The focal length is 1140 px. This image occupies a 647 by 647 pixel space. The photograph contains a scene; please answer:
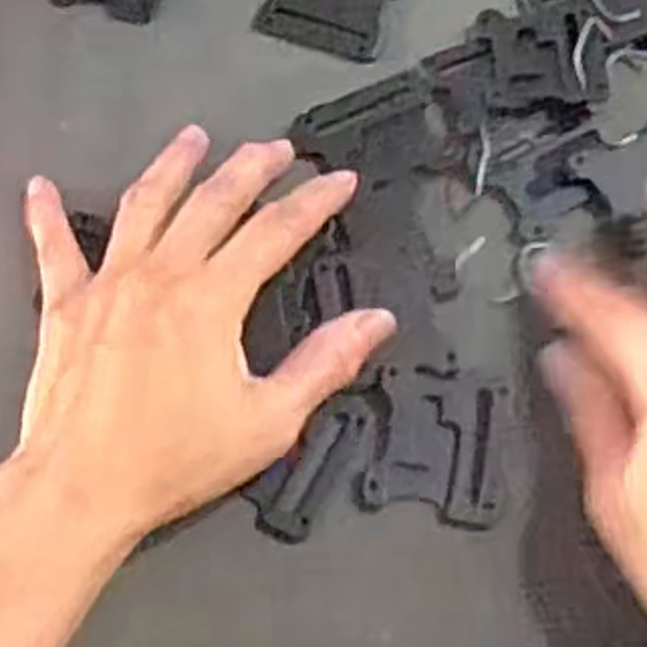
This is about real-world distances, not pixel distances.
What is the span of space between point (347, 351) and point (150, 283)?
0.224ft

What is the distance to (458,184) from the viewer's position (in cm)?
42.0

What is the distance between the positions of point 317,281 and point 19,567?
144 millimetres

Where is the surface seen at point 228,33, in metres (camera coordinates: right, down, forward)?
(-0.038, -0.116, 0.459)

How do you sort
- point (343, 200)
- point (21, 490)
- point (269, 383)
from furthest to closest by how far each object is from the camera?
point (343, 200)
point (269, 383)
point (21, 490)

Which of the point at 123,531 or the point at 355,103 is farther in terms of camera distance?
the point at 355,103

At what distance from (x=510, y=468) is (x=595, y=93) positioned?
148 millimetres

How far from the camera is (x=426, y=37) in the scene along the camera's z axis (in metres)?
0.45

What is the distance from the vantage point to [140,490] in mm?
332

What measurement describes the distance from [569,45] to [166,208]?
166mm

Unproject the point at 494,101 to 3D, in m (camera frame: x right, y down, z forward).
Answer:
(0.063, -0.081, 0.430)

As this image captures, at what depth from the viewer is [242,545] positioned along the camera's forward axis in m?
0.36

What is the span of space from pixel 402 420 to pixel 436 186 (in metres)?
0.09

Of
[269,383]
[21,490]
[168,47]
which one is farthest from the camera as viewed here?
[168,47]

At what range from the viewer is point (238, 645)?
355mm

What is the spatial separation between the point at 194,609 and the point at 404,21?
244 mm

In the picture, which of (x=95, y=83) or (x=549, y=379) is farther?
(x=95, y=83)

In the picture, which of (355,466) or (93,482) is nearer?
(93,482)

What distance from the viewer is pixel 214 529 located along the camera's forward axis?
1.188 feet

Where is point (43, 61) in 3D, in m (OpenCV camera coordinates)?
(-0.112, -0.105, 0.452)

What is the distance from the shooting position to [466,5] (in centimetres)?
46.0

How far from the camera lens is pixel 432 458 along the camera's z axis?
14.81 inches

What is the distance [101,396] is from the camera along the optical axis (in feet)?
1.12
